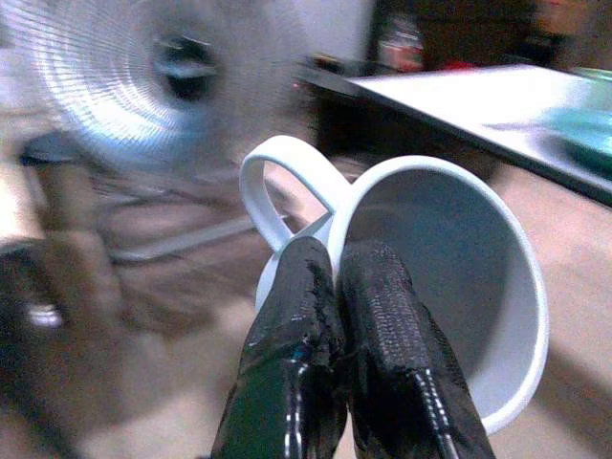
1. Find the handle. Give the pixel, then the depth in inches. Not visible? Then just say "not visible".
<252, 189>, 5.2 inches
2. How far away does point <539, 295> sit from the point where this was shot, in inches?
Approx. 4.5 inches.
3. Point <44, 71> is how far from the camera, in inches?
Approx. 21.1 inches.
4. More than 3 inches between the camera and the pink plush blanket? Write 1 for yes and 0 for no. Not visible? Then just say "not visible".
not visible
